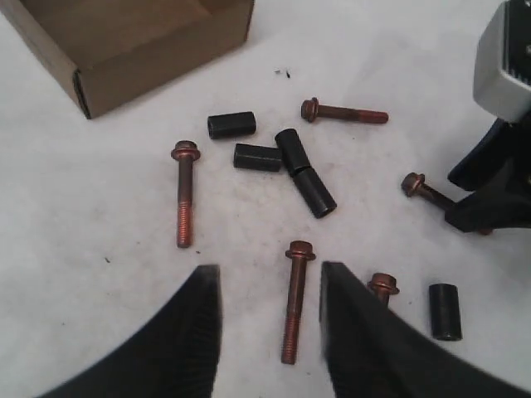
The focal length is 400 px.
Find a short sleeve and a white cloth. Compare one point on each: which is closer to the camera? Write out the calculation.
Short sleeve: pixel (231, 125), depth ≈ 28.7 cm
White cloth: pixel (109, 216), depth ≈ 25.5 cm
Comparison: 25.5 < 28.7
Closer to the camera: white cloth
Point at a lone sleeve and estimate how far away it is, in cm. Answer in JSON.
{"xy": [444, 311], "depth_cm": 25.8}
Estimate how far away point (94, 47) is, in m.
0.300
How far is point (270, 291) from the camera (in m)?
0.257
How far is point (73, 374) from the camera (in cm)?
21.9
